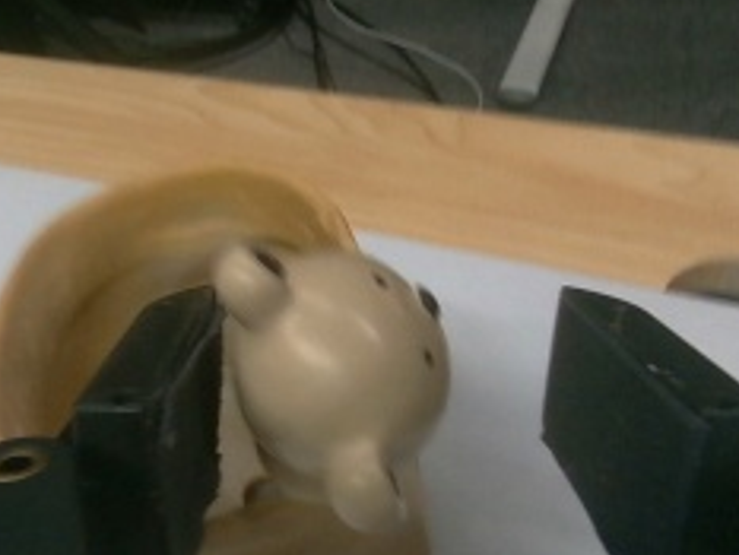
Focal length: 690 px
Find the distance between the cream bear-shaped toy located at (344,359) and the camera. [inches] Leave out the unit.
2.8
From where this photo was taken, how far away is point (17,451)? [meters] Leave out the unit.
0.064
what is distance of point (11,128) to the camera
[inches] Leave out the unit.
12.5
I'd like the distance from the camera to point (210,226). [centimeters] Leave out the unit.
14.3
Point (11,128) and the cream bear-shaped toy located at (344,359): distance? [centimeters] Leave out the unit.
30.8
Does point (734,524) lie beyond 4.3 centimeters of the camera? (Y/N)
Y
